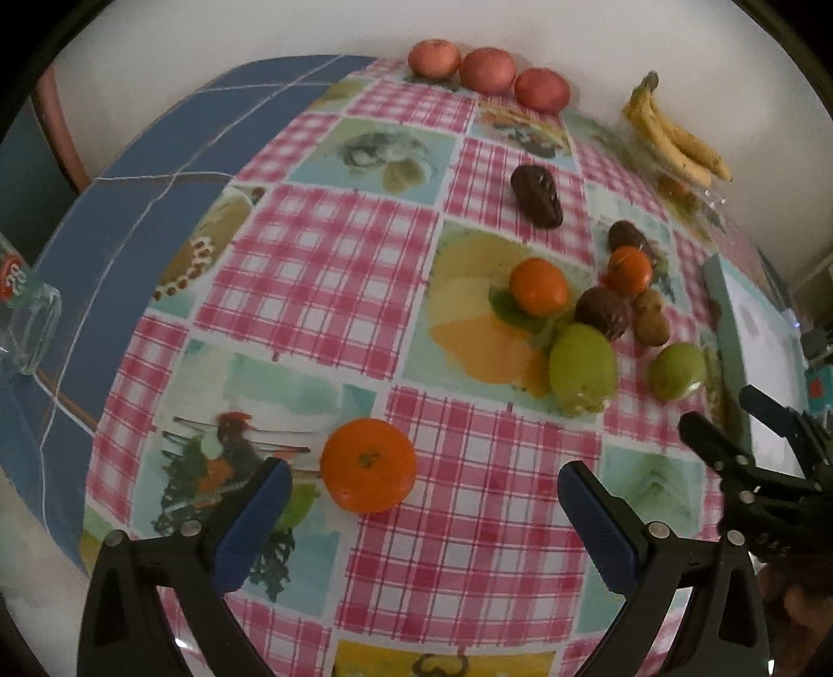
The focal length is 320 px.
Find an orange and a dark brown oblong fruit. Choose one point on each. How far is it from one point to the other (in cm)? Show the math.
Orange: at (368, 459), depth ≈ 11.1 cm
Dark brown oblong fruit: at (533, 184), depth ≈ 19.1 cm
Difference across the image ≈ 19.0 cm
Depth difference = 19.1 - 11.1 = 8.0 cm
Straight-line distance = sqrt(difference across the image^2 + depth difference^2) = sqrt(19.0^2 + 8.0^2) = 20.6 cm
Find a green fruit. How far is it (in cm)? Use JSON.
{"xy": [582, 360], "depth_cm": 14.1}
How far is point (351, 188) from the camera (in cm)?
19.6
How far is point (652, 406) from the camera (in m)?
0.173
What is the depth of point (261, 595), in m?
0.107
